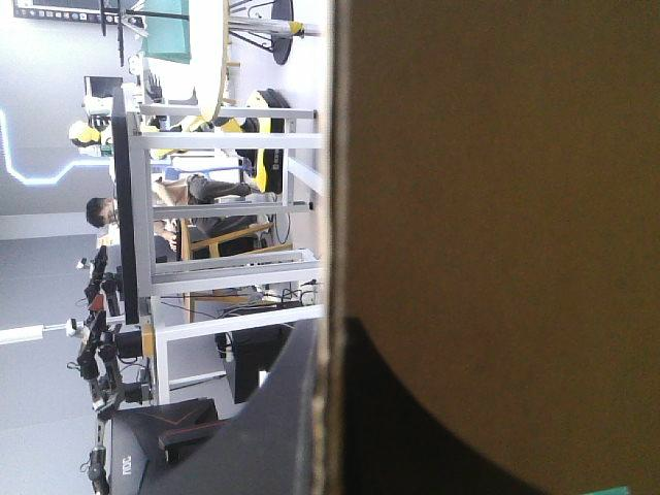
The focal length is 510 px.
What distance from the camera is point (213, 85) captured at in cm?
200.6

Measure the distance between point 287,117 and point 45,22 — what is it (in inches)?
135.58

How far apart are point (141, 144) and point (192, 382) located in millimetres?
1386

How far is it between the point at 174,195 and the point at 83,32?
264.3cm

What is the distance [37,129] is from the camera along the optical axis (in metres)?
5.16

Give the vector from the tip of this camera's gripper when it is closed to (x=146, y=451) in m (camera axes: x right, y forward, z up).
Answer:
(-0.608, 1.627, -0.747)

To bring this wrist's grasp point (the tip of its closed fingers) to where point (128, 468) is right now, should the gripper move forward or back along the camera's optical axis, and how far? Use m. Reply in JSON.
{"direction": "forward", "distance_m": 1.634}

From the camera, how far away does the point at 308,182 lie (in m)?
2.89

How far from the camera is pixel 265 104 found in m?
3.37

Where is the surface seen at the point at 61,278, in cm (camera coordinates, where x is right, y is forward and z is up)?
(-231.0, 449.8, -49.9)

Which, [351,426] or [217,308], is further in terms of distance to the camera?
[217,308]

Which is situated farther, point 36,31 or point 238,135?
point 36,31

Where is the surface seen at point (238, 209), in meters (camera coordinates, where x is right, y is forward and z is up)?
(-0.531, 3.109, 0.074)

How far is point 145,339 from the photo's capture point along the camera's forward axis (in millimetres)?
2003

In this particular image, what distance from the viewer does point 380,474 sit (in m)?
0.06

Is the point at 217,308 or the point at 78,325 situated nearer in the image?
the point at 78,325

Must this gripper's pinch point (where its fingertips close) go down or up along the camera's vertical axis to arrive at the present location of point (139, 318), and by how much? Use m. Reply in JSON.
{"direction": "down", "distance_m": 0.354}

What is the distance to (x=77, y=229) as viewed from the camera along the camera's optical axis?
17.672 feet

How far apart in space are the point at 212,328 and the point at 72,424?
1907mm

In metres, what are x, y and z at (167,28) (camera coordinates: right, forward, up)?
(-0.997, 3.243, 1.223)

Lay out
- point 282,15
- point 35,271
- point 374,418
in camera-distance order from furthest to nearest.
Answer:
point 35,271
point 282,15
point 374,418

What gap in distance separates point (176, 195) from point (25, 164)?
2622 mm

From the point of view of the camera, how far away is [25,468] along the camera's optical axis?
2.98 meters

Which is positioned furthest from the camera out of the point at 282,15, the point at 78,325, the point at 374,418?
the point at 282,15

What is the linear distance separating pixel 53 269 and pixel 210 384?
2.71 metres

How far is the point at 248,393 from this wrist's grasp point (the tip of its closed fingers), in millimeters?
2480

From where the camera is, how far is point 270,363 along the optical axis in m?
2.42
